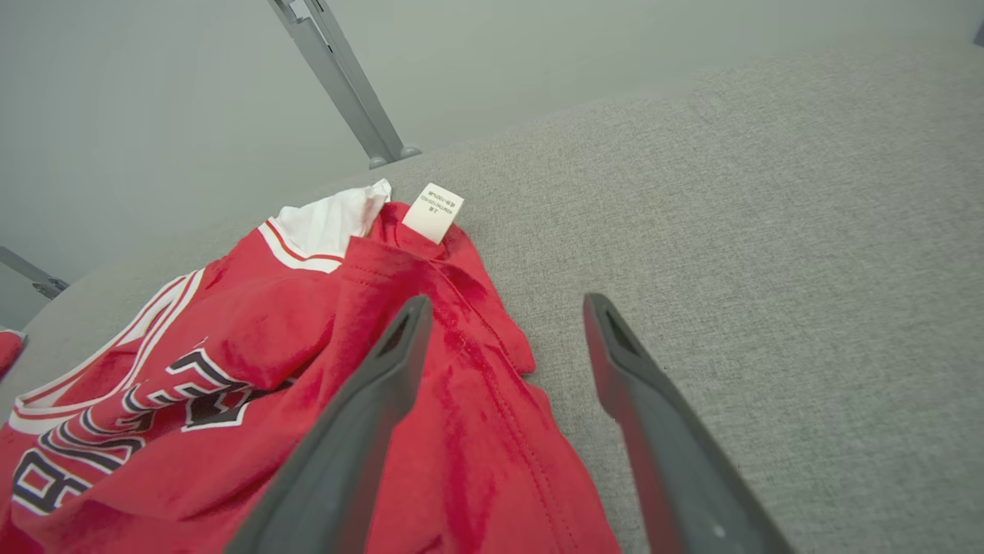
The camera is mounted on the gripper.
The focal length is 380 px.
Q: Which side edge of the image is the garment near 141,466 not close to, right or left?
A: right
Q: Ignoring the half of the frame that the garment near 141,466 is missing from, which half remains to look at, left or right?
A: left
